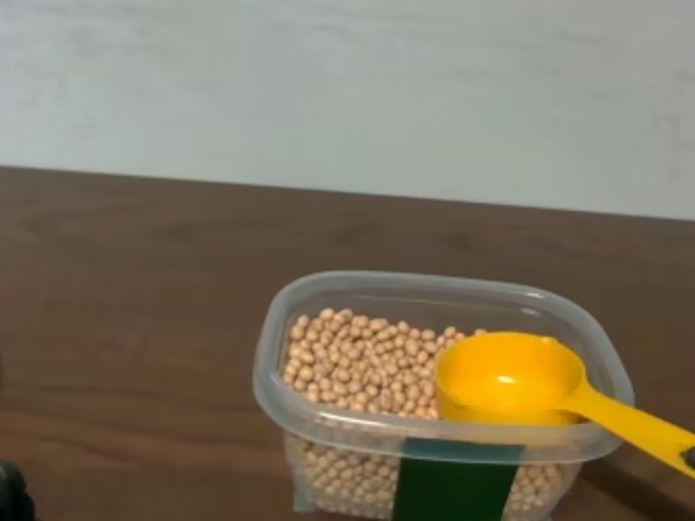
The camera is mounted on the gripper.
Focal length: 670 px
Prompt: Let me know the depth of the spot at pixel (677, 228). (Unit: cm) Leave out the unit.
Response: 61.2

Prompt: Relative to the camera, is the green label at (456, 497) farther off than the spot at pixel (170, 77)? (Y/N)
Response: N

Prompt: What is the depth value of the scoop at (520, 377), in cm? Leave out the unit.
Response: 31.2

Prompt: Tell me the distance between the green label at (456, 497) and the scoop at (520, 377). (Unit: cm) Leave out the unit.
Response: 6.8

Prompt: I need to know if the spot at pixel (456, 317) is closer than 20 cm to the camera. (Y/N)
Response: N

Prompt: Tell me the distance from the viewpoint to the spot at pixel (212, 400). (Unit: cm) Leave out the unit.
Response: 36.1

